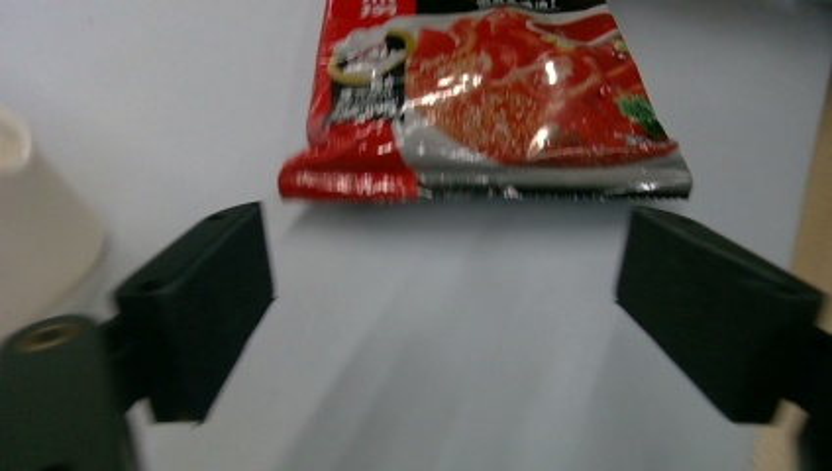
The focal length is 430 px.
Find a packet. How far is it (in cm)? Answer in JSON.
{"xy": [481, 103], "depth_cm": 17.3}
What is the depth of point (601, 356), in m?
0.144
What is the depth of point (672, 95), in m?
0.221
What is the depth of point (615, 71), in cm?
18.4
